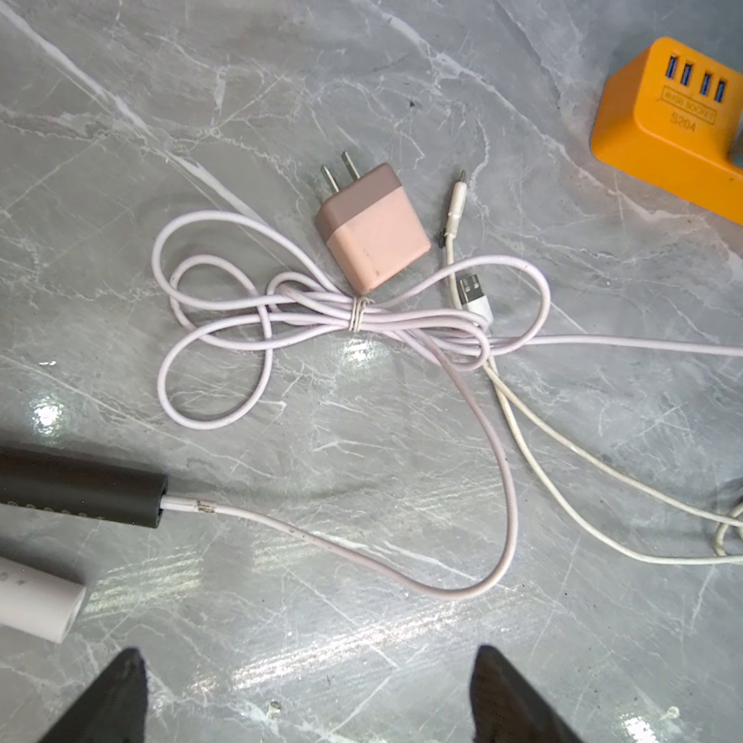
hand lateral shift for the pink adapter near column 369, row 226 (inches; positive means right) = 1
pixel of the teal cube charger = Not found.
